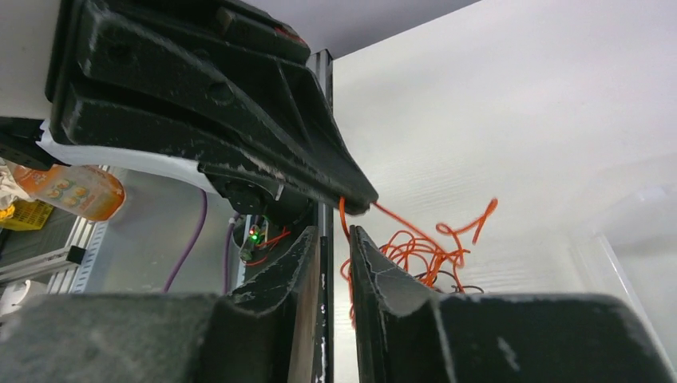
From the camera, how far is pixel (x=528, y=51)?
A. 16.5 inches B. 8.4 inches C. 32.2 inches D. 62.9 inches
A.

How far does pixel (x=99, y=119) sit from pixel (x=439, y=247)?
A. 12.2 inches B. 18.8 inches
A.

Depth estimate for pixel (x=237, y=202), please.
A. 25.4 inches B. 79.3 inches C. 44.9 inches D. 14.4 inches
D.

I'm trying to figure out if pixel (x=391, y=131) or pixel (x=439, y=247) is closer to the camera. Which?
A. pixel (x=439, y=247) B. pixel (x=391, y=131)
A.

Do you think pixel (x=99, y=119) or pixel (x=476, y=188) is closer to the camera?
A. pixel (x=99, y=119) B. pixel (x=476, y=188)
A.

Is the gap between the camera and pixel (x=583, y=189) smaller than 26 inches?
A. No B. Yes
B.

what's the real distance pixel (x=528, y=51) to pixel (x=391, y=131)
A. 7.5 inches B. 44.9 inches C. 24.7 inches D. 13.6 inches
A.

I want to know how far pixel (x=583, y=189) is from pixel (x=237, y=202).
A. 13.3 inches B. 22.3 inches C. 8.0 inches
A.

